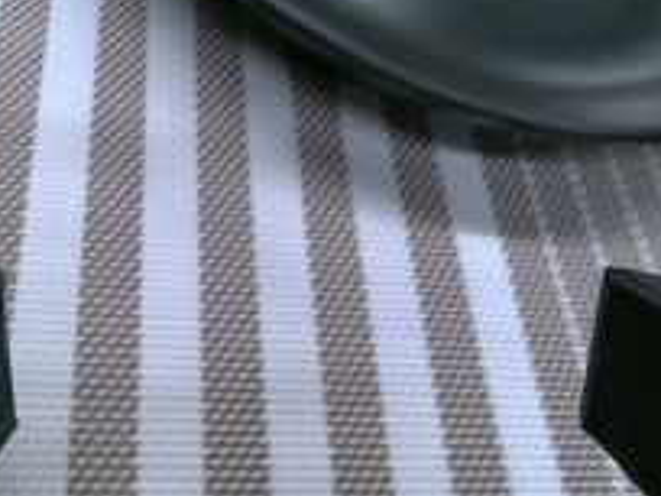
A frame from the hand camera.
From the viewpoint of this photo, the point at <610, 24> is 0.204m away.
In the comparison between the striped placemat near <247, 361> and the point at <526, 21>, the closer to the camera is the striped placemat near <247, 361>.
From the camera's viewpoint, the farther of the point at <581, 192> and the point at <1, 8> is the point at <581, 192>.
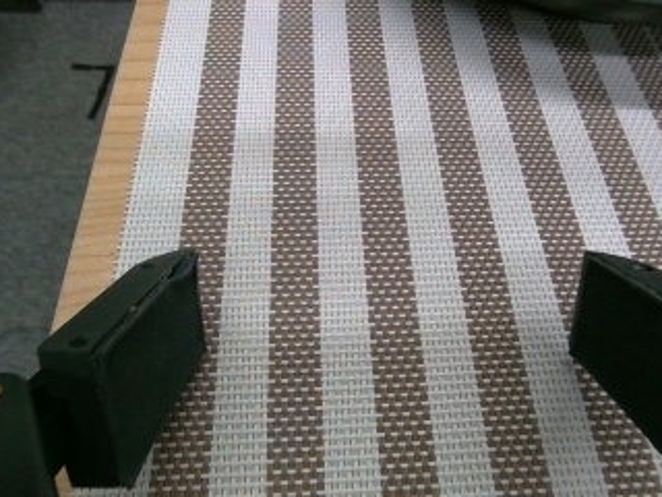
From the viewpoint of this photo, the point at <195, 139> is 0.126m away.
In the comparison between the point at <116, 371> and the point at <534, 288>, the closer to the camera is the point at <116, 371>.
From the camera's viewpoint, the farther of the point at <332, 313> and the point at <619, 359> is the point at <332, 313>.
